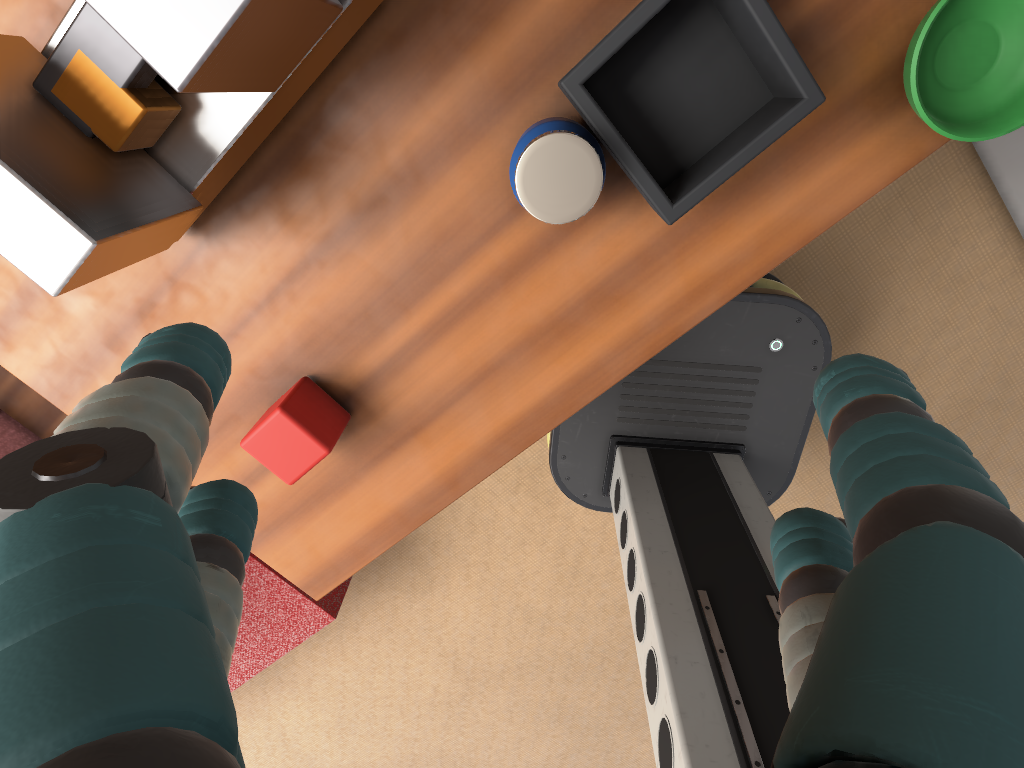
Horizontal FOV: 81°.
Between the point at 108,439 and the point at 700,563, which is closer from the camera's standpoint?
the point at 108,439

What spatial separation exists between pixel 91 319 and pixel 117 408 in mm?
460

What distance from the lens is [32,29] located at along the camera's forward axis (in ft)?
1.210

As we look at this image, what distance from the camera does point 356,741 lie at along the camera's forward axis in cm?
183.2

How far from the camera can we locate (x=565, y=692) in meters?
1.691

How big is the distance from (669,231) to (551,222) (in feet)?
0.383

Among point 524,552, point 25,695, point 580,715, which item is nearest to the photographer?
point 25,695

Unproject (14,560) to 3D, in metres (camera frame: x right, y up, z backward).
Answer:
(-0.047, -0.017, -0.056)

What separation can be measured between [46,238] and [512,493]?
1187mm

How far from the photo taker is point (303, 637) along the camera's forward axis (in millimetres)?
1176

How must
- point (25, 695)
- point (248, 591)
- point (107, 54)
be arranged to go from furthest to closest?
point (248, 591) > point (107, 54) > point (25, 695)

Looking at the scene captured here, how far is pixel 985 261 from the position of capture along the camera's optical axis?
43.73 inches

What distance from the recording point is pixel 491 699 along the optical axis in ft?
5.638

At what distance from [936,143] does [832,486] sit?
1139 millimetres

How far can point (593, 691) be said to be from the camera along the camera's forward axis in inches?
66.31

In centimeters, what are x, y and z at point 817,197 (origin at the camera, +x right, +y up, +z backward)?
(20.1, 12.3, -39.2)

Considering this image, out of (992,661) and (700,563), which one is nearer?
(992,661)

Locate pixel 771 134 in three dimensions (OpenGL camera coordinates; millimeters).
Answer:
(139, 134, -320)

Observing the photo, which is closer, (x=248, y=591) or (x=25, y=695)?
(x=25, y=695)

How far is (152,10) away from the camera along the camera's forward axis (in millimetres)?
228

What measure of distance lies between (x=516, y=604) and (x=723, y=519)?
84.6 cm

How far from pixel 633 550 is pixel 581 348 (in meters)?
0.463

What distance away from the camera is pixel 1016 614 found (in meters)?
0.054
